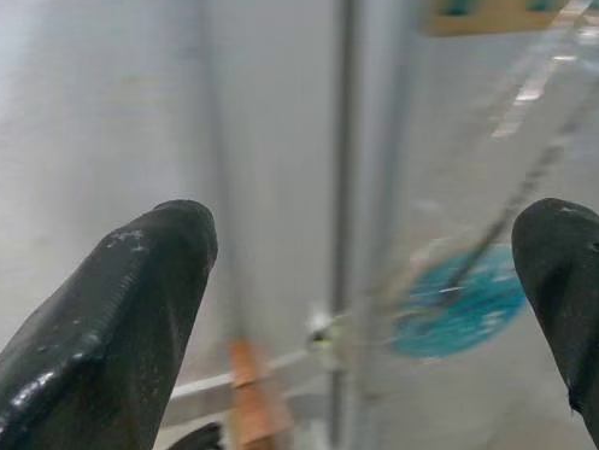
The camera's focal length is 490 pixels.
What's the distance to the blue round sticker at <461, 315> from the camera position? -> Approx. 236 mm.
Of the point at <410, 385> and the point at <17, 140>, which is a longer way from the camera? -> The point at <17, 140>.
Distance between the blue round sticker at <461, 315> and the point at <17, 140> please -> Approx. 595 mm.
